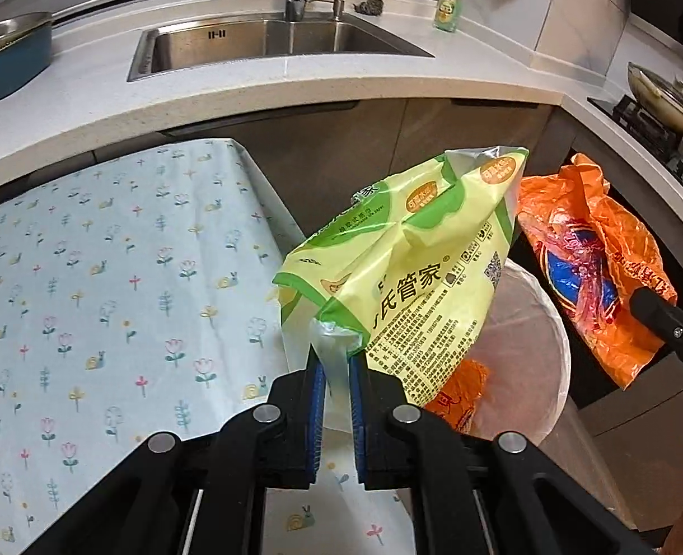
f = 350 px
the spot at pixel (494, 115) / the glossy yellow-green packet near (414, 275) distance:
0.693 m
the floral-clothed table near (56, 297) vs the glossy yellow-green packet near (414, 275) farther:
The floral-clothed table
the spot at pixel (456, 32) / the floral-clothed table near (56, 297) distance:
1.164 m
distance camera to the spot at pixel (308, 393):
0.092 m
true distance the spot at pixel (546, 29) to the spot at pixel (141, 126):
0.979 m
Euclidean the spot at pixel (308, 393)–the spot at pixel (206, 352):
0.179 m
